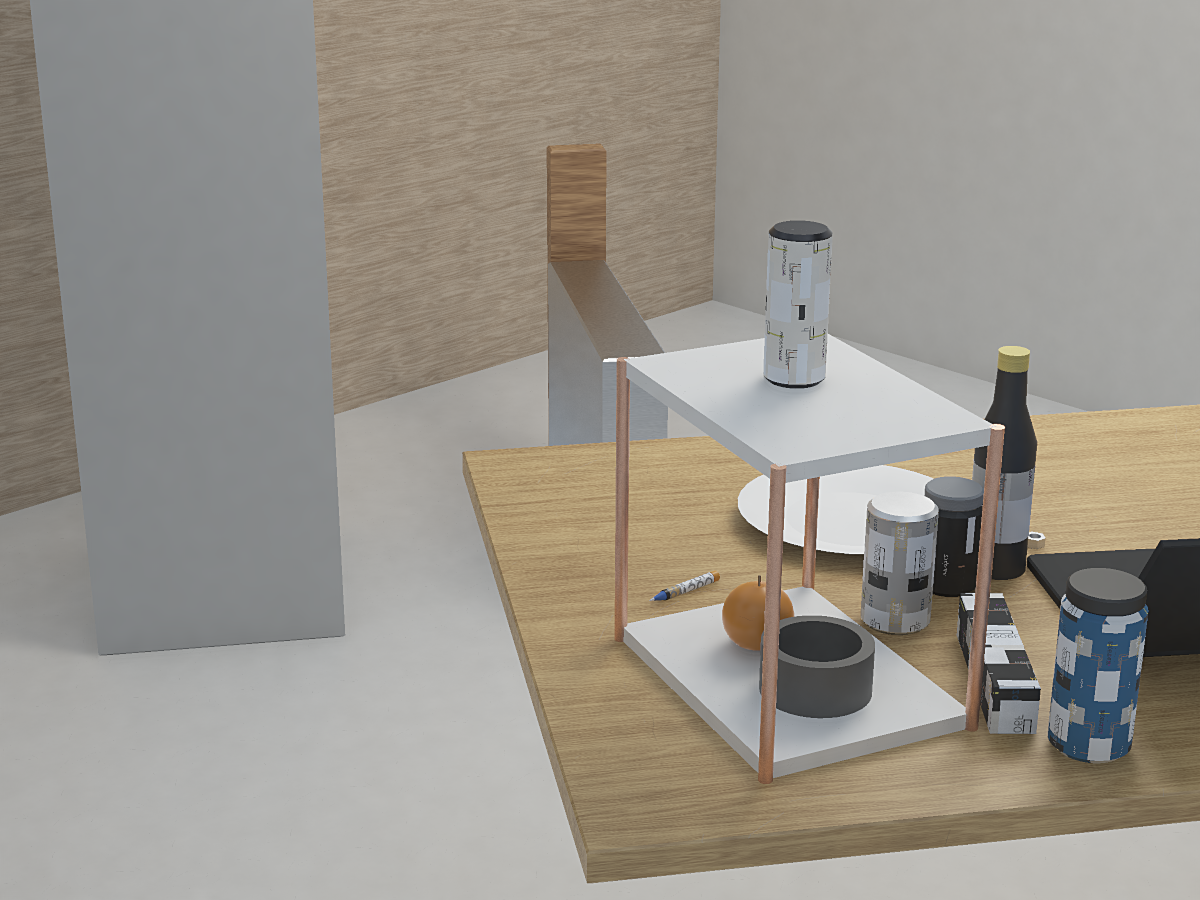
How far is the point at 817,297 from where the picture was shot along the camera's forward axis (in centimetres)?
159.1

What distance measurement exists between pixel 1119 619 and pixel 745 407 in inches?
13.57

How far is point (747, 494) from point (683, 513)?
2.84 inches

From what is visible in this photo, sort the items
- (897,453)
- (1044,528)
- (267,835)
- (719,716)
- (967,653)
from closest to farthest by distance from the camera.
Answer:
(897,453) < (719,716) < (967,653) < (1044,528) < (267,835)

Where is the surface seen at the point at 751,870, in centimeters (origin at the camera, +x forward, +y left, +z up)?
(278.2, -22.0, -60.9)

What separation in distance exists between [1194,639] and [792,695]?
398 mm

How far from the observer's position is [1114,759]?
158.6 cm

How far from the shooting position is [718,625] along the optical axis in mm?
1787

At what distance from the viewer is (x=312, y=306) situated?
321.6 cm

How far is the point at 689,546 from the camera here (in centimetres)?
198.5

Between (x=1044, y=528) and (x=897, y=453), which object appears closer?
(x=897, y=453)

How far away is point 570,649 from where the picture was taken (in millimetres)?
1773

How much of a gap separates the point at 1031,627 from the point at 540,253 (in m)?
3.130

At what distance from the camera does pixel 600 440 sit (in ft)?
10.912

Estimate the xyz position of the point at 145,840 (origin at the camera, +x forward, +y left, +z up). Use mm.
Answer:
(2847, 674, -579)

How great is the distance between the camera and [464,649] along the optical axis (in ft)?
11.194

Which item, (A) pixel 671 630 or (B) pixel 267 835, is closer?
(A) pixel 671 630
